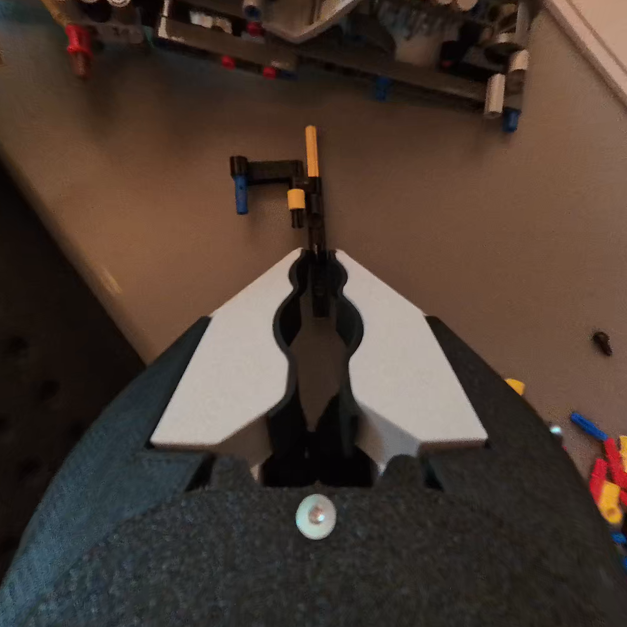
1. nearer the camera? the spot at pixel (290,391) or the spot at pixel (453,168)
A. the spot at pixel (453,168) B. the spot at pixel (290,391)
B.
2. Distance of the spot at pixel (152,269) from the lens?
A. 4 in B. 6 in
B.
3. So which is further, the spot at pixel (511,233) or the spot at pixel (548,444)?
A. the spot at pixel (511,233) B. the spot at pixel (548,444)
A.
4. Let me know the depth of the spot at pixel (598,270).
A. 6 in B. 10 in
A.
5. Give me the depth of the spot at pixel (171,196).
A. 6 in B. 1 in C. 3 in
A.
